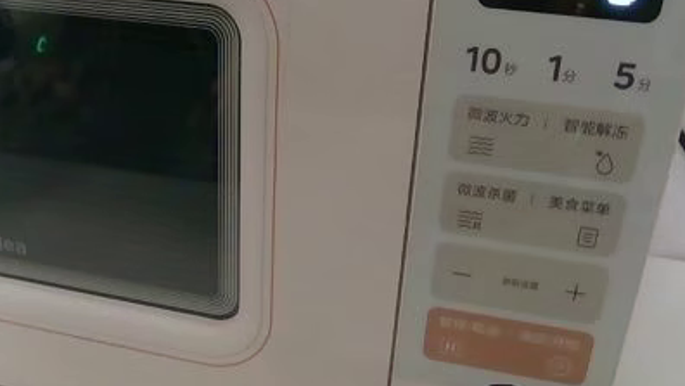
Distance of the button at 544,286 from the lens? 23.6 cm.
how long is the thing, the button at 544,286 5.8 cm.
